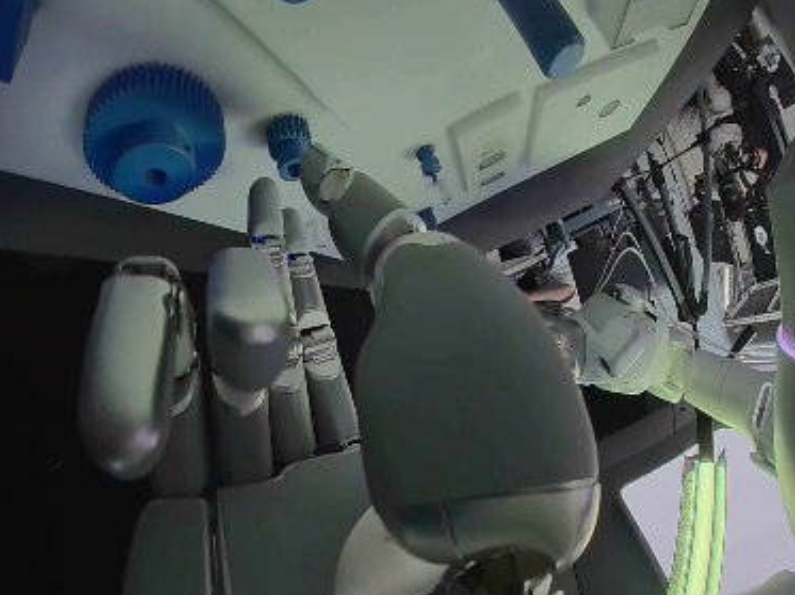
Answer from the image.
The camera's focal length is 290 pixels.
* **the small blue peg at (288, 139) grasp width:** 20 millimetres
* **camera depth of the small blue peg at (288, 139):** 123 millimetres
